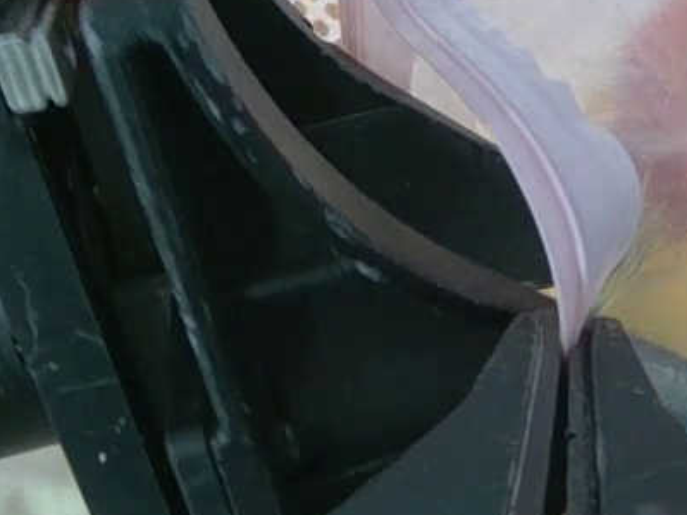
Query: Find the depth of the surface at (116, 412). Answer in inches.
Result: 6.1
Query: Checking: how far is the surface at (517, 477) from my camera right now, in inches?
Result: 3.5
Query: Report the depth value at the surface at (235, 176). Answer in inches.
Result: 5.5
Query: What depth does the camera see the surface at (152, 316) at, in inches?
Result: 6.1
